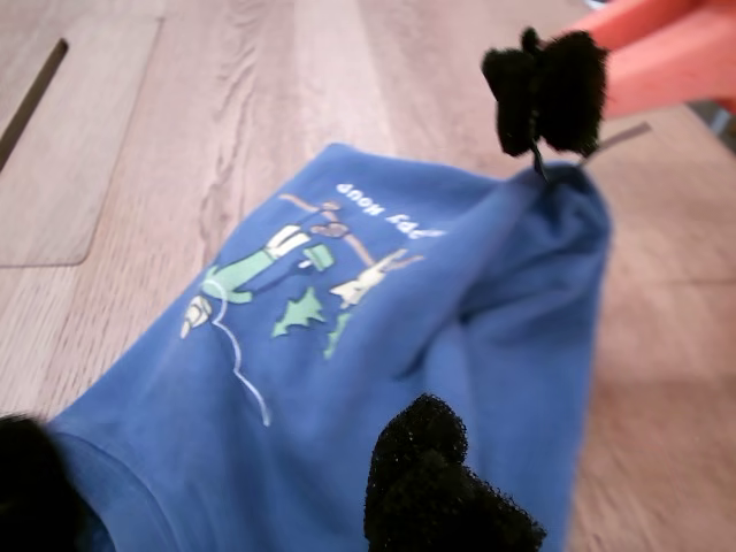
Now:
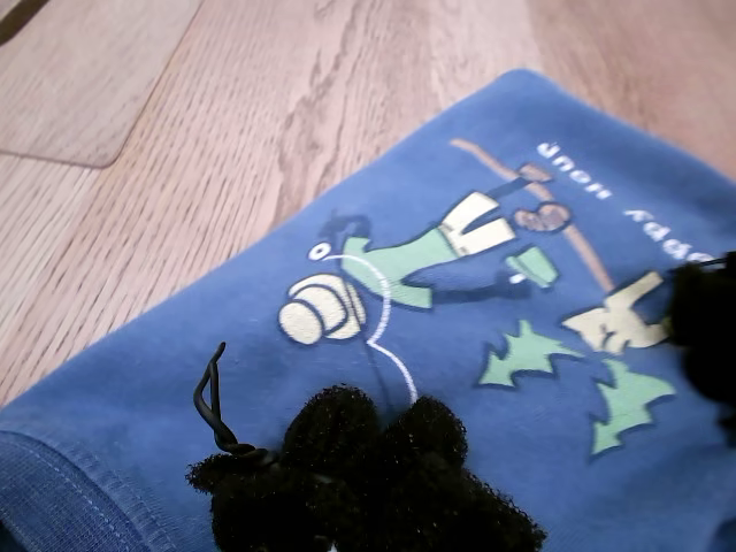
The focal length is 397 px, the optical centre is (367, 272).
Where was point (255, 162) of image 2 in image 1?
[184, 238]
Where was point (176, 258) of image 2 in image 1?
[139, 313]
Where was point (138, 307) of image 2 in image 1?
[119, 349]
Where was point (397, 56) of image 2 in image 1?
[279, 137]
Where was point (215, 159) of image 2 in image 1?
[155, 241]
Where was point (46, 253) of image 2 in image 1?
[53, 327]
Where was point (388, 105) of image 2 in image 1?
[275, 176]
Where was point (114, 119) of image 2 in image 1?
[80, 228]
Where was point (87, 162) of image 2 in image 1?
[68, 262]
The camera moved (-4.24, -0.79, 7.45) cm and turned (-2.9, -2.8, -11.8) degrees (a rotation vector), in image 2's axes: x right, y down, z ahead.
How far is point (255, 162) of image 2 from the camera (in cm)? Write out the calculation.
Match in image 1: (184, 238)
Lens distortion: small
Without the rotation = (184, 238) rotated by (2.9, 2.8, 11.8) degrees = (218, 184)
Parallax in x = 218 − 255 = -37 px
Pixels from centre = 218 − 367 = -149 px
Depth = (focal length × move right − pixels from centre × move ahead) / parallax = (397 × (-4.24) − (-149) × 7.45) / (-37) = (-1683.28 − (-1110.05)) / (-37) = -573.23 / (-37) = 15.5 cm
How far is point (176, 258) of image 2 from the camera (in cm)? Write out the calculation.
Match in image 1: (139, 313)
Lens distortion: small
Without the rotation = (139, 313) rotated by (2.9, 2.8, 11.8) degrees = (163, 248)
Parallax in x = 163 − 176 = -13 px
Pixels from centre = 163 − 367 = -204 px
Depth = (focal length × move right − pixels from centre × move ahead) / parallax = (397 × (-4.24) − (-204) × 7.45) / (-13) = (-1683.28 − (-1519.8)) / (-13) = -163.48 / (-13) = 12.6 cm
